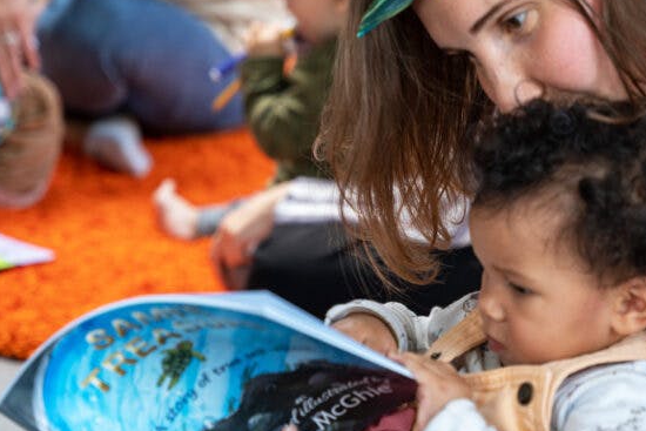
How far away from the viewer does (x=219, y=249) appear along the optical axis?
2.01 metres

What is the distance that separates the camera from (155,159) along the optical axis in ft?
9.24

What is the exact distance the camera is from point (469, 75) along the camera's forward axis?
114 cm

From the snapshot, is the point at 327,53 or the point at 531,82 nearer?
the point at 531,82

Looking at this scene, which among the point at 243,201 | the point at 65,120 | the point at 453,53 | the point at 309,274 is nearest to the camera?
the point at 453,53

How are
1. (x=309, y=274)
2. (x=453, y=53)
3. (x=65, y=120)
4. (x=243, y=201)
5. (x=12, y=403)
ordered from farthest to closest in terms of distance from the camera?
(x=65, y=120) > (x=243, y=201) > (x=309, y=274) > (x=453, y=53) > (x=12, y=403)

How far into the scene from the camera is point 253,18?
2.87 metres

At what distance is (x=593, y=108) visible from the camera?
908 mm

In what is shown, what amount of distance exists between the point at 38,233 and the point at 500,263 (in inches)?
61.4

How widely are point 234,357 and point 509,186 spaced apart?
0.23 metres

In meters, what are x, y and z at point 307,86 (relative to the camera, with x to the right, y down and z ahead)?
(-0.03, -0.21, 2.10)

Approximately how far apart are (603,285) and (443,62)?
32 centimetres

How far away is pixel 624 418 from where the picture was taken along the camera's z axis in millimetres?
849

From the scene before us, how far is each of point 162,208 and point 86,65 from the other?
449 mm

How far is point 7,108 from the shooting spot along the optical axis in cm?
241

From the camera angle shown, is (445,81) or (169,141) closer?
(445,81)

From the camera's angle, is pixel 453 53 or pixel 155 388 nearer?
pixel 155 388

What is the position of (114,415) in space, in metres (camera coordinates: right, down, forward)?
(-0.15, 0.14, 0.92)

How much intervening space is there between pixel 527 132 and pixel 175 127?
6.78 ft

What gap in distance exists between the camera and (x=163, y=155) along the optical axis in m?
2.83

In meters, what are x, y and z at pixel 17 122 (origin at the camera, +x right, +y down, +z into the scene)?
(-0.57, -0.17, 2.45)

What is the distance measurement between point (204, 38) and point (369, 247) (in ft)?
4.76

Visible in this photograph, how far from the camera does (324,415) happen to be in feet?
3.07
